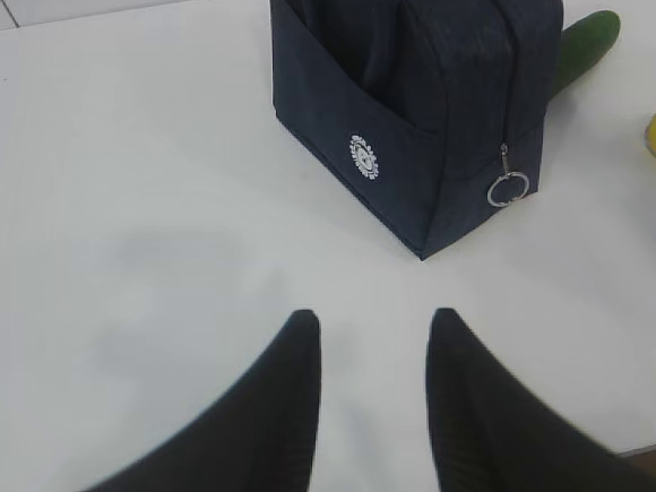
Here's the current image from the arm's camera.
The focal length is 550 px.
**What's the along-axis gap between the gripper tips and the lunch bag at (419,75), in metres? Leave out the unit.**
0.158

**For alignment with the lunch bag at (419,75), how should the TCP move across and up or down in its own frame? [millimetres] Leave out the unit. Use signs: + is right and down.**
[22, -39]

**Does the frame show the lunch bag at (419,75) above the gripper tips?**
yes

